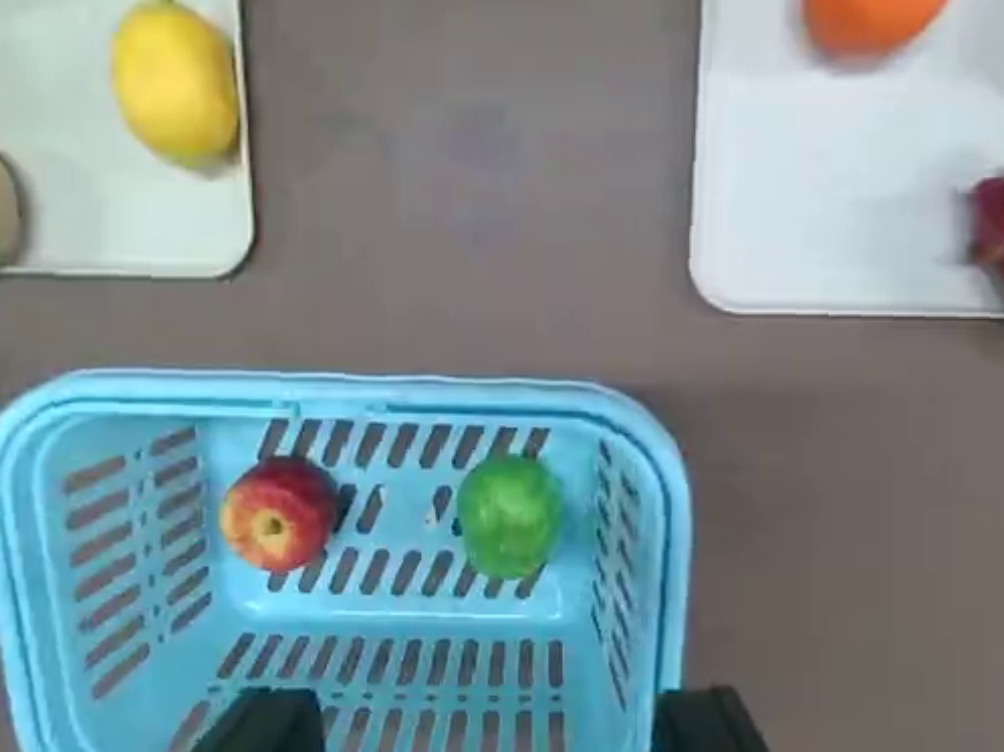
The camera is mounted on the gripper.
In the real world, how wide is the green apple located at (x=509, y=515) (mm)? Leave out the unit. 67
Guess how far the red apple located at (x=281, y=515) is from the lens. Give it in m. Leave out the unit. 0.471
